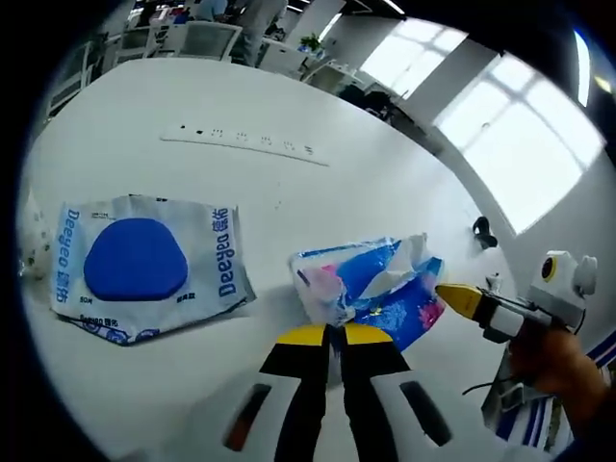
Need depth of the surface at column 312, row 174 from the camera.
0.315 meters.
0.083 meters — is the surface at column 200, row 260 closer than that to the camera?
Nope.
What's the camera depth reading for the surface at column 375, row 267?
0.153 meters.
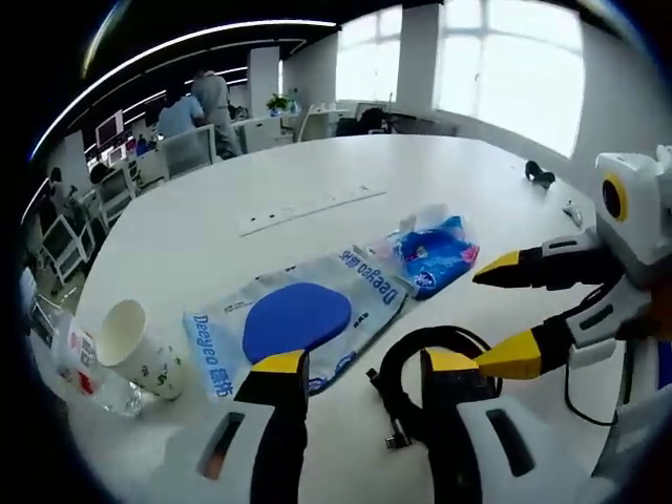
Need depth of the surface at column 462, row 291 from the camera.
0.246 meters.
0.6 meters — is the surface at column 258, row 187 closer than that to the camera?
Yep.
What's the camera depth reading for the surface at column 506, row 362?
0.094 meters.
